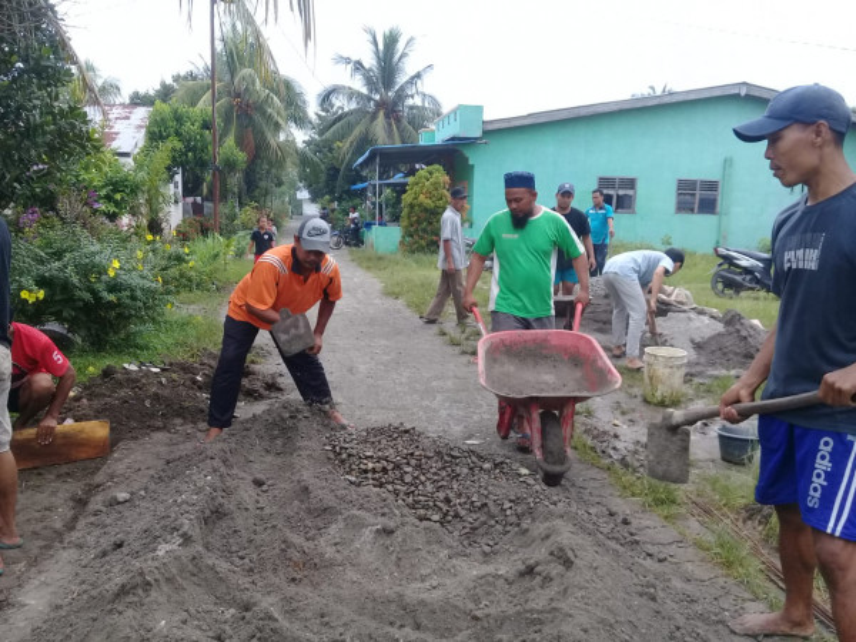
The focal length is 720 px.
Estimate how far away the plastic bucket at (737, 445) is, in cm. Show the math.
Edge pixels: (741, 422), (741, 465)
Physical size ≈ 29.7 cm
Apparent size = 465 - 422 = 43 px
Distance = focal length × physical size / apparent size = 720 × 29.7 / 43 = 497.3 cm
